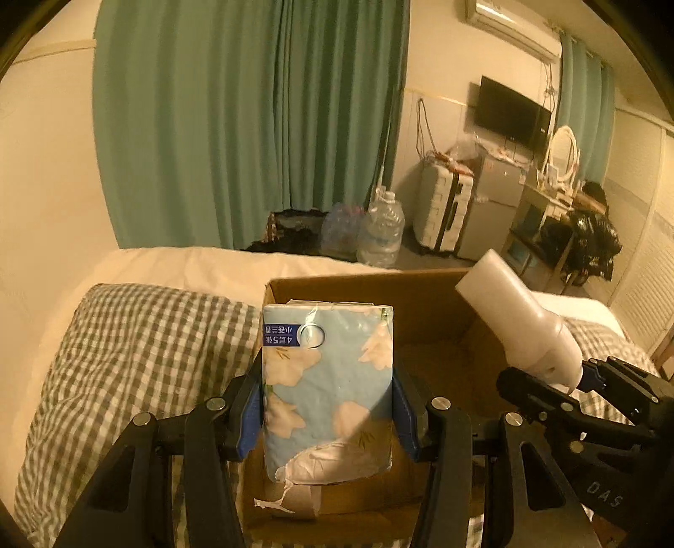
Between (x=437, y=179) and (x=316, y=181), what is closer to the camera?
(x=437, y=179)

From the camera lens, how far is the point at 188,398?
22.0cm

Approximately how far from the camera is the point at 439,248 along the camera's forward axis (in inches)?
67.60

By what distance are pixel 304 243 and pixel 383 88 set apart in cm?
136.0

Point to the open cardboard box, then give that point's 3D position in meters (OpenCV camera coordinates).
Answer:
(426,291), at (0.088, 0.002, 0.221)

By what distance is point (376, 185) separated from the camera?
1.957 metres

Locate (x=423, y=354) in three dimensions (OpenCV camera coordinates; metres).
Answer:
(0.108, 0.074, 0.272)

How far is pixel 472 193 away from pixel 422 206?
389 millimetres

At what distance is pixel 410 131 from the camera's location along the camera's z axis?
1.621 meters

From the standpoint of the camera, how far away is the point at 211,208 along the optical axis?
3.485 feet

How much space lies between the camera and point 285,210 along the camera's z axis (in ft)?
6.745

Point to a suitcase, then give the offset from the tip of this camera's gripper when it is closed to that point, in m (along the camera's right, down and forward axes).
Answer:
[442, 207], offset (0.756, -0.570, 1.393)

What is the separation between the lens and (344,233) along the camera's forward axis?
5.502 feet

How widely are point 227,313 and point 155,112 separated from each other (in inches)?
30.63

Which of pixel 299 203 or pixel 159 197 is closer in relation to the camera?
pixel 159 197

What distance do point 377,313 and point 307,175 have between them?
209.9cm

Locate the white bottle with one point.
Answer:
(518, 312)

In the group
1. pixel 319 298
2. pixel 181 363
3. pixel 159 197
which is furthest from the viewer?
pixel 159 197

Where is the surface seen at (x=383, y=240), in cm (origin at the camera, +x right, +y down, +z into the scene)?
(33.0, -28.5, 148.9)

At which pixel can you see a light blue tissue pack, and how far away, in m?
(327, 388), 0.086 m

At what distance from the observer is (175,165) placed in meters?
0.726
